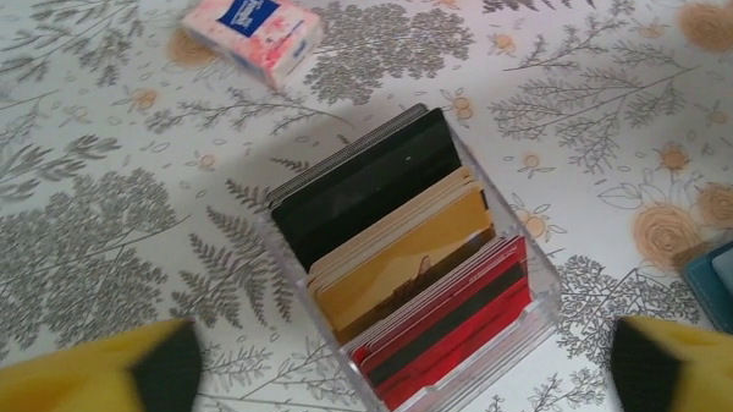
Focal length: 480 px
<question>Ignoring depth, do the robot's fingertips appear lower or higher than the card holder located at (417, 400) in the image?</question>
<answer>The robot's fingertips are higher in the image.</answer>
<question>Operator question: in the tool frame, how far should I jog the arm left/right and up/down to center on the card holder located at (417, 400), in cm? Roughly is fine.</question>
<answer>Shift 1 cm to the right and 11 cm down.</answer>
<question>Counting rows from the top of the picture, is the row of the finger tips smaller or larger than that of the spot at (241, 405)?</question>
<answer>The row number is smaller for the finger tips.</answer>
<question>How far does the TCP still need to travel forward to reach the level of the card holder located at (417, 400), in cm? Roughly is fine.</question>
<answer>That'd be 7 cm.</answer>
